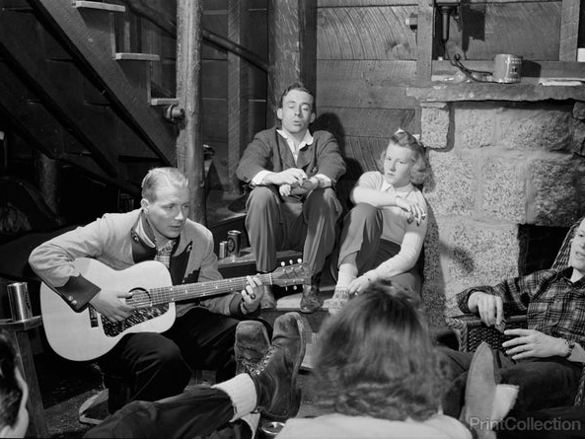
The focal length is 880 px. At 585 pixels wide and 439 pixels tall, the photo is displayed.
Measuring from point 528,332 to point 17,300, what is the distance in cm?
174

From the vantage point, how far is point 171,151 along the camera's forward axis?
4.67 m

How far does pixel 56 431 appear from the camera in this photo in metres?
3.48

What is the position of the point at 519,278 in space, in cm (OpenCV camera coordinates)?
(86, 22, 334)

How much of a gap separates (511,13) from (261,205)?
5.14 feet

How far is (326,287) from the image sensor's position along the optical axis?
4.46 meters

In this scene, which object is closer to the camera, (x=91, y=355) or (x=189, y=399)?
(x=189, y=399)

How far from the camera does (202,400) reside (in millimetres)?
2567

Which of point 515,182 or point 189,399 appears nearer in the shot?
point 189,399

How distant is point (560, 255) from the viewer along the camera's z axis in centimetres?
337

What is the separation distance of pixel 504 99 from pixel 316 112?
1311 mm

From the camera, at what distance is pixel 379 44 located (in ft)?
15.8

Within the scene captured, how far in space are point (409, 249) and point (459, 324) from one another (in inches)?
36.3

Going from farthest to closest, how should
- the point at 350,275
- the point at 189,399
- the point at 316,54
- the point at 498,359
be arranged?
the point at 316,54
the point at 350,275
the point at 498,359
the point at 189,399

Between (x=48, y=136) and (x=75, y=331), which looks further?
(x=48, y=136)

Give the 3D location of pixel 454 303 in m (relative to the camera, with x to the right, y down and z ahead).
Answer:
(0.81, 0.42, 4.40)

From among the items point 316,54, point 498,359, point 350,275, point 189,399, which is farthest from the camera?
point 316,54

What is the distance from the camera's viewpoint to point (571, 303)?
3.18 metres

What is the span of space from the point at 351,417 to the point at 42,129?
3710 millimetres

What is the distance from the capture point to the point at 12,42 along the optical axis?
14.6ft

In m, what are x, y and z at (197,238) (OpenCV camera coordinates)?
(-0.38, 0.08, 3.55)

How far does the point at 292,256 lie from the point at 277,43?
1276 millimetres

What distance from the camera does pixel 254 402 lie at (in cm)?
275
